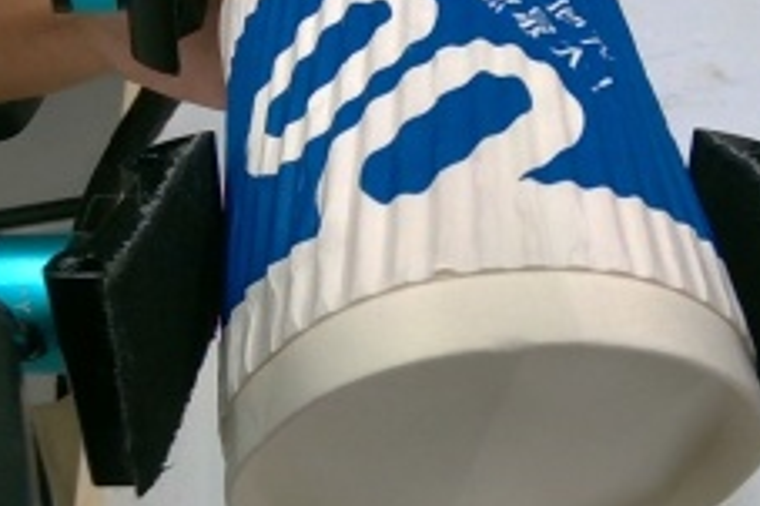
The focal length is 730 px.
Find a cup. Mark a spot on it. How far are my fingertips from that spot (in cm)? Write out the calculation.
Where the fingertips would meet: pixel (452, 266), depth ≈ 11.2 cm
Cup: pixel (497, 417), depth ≈ 7.4 cm
Ahead = object depth - fingertip depth = 7.4 - 11.2 = -3.8 cm
Right of the fingertips ≈ 0.2 cm
Down from the fingertips ≈ 1.3 cm
Distance = √(ahead² + right² + down²) = √((-3.8)² + 0.2² + 1.3²) = 4.0 cm
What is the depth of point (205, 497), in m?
0.26
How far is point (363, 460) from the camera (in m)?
0.08
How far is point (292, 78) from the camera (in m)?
0.09
